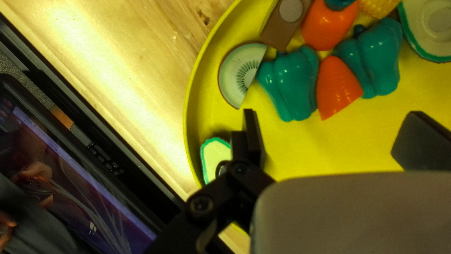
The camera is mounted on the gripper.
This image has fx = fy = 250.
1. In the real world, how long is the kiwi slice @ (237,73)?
0.043 m
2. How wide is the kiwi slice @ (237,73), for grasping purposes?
0.025 m
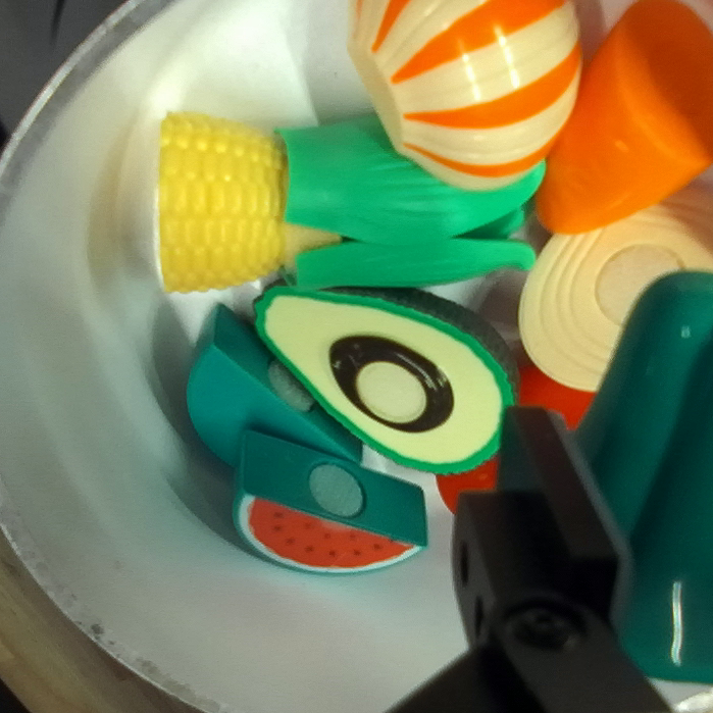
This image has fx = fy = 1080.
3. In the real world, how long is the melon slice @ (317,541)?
0.050 m
